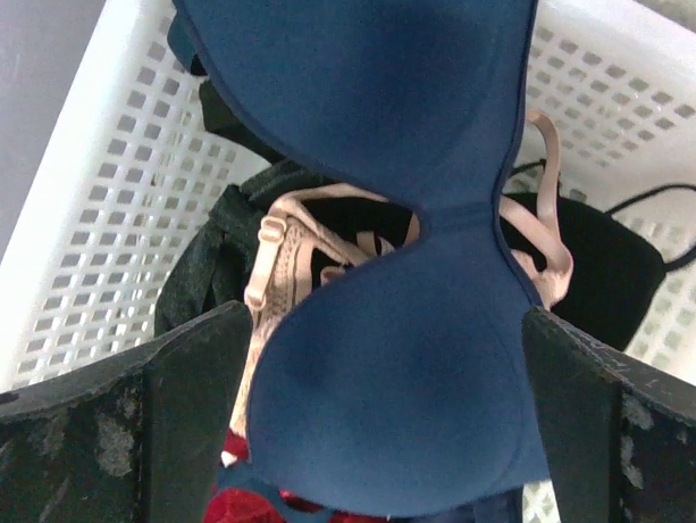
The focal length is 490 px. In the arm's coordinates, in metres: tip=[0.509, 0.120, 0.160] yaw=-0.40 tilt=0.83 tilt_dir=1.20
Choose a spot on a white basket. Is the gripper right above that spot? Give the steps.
White basket: at (668, 118)
Going straight down, the gripper lands at: (388, 301)
Offset right in the picture ≈ 0.111 m
Offset up in the picture ≈ 0.072 m
Picture right, in the arm's axes = (cos(yaw), sin(yaw)) = (cos(-0.40), sin(-0.40)) = (0.921, -0.389)
Picture up, in the arm's axes = (-sin(yaw), cos(yaw)) = (0.389, 0.921)
Move = offset right · picture right + offset up · picture up = 0.111 · (0.921, -0.389) + 0.072 · (0.389, 0.921) = (0.130, 0.023) m
Target = tip + move = (0.509, 0.120) + (0.130, 0.023) = (0.639, 0.143) m
Length of the move = √(0.130² + 0.023²) = 0.132 m
Lined up (within 0.02 m)? 0.132 ≥ 0.02, so no
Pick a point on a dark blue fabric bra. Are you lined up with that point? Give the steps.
Dark blue fabric bra: at (367, 69)
Going straight down, the gripper lands at: (388, 301)
Offset right in the picture ≈ -0.007 m
Offset up in the picture ≈ 0.076 m
Picture right, in the arm's axes = (cos(yaw), sin(yaw)) = (cos(-0.40), sin(-0.40)) = (0.921, -0.389)
Picture up, in the arm's axes = (-sin(yaw), cos(yaw)) = (0.389, 0.921)
Move = offset right · picture right + offset up · picture up = -0.007 · (0.921, -0.389) + 0.076 · (0.389, 0.921) = (0.023, 0.073) m
Target = tip + move = (0.509, 0.120) + (0.023, 0.073) = (0.532, 0.193) m
Length of the move = √(0.023² + 0.073²) = 0.077 m
Lined up (within 0.02 m)? 0.077 ≥ 0.02, so no
